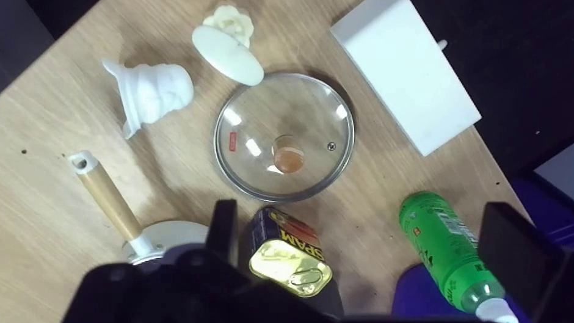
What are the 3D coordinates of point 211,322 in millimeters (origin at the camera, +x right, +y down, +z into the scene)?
(-17, 37, 102)

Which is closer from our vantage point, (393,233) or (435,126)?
(435,126)

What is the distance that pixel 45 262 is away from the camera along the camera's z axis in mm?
576

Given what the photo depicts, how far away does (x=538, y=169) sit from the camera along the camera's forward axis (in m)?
1.500

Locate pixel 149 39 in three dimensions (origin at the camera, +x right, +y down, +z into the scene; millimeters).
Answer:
(-145, -128, 469)

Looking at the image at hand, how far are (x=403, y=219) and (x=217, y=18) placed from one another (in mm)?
335

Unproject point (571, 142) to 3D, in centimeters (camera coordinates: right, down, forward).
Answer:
(92.9, -6.2, 148.6)

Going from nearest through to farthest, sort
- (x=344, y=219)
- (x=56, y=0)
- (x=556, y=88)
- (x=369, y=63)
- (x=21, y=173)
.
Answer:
(x=369, y=63) < (x=21, y=173) < (x=344, y=219) < (x=56, y=0) < (x=556, y=88)

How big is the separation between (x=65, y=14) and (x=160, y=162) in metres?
0.828

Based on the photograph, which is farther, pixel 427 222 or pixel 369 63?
pixel 427 222

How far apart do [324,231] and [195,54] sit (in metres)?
0.285

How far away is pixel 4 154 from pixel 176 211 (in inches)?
8.06

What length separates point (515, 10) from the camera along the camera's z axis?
4.126 feet

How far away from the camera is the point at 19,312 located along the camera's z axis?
0.607 meters

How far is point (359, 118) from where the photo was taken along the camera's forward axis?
53.1cm

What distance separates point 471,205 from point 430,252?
14.1cm

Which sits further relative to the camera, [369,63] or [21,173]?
[21,173]

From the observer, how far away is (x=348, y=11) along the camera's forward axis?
18.70 inches

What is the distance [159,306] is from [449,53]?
1.330m

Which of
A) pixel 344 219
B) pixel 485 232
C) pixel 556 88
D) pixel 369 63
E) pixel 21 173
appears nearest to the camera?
pixel 485 232

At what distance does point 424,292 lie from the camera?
58.8 cm

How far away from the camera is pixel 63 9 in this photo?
3.727ft

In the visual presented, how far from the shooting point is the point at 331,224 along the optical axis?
0.600 m
